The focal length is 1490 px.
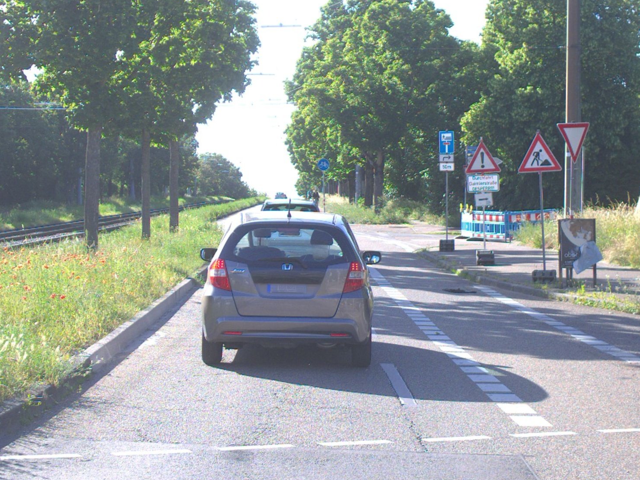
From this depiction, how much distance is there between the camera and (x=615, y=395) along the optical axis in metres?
13.3

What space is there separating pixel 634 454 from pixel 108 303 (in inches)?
314

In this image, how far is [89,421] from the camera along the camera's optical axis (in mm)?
10786

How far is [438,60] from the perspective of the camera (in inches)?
2826

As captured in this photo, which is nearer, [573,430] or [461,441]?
[461,441]

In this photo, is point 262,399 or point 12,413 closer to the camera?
point 12,413

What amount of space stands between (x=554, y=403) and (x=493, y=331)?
22.9 feet

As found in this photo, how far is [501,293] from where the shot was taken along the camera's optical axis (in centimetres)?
2745

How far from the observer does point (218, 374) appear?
14.1 m

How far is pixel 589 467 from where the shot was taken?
946 centimetres

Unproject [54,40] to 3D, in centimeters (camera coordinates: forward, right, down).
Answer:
(2673, -479, -356)

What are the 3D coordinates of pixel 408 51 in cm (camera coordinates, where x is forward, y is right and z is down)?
(7029, 418, -884)

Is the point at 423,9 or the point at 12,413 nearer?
the point at 12,413

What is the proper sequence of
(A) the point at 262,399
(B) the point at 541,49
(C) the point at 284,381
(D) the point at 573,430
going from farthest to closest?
(B) the point at 541,49 > (C) the point at 284,381 > (A) the point at 262,399 > (D) the point at 573,430

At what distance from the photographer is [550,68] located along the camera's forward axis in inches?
2592

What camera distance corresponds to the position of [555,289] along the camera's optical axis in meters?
27.0

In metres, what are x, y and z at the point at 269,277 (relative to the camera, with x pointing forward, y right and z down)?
(13.60, -0.46, 0.34)

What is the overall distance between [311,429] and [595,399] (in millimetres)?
3280

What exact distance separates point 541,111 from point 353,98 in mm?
10385

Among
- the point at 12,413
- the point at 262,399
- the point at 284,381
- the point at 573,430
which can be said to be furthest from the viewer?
the point at 284,381

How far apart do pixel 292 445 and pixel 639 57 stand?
57.3 metres

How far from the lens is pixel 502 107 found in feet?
215

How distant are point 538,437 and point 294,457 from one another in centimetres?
207
